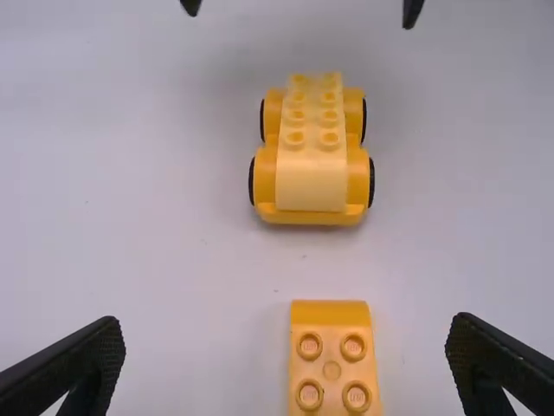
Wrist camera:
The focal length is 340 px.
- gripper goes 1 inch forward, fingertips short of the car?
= Yes.
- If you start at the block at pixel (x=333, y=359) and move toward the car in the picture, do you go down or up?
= up
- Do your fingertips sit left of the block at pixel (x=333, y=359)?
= Yes.
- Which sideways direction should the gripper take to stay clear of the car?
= left
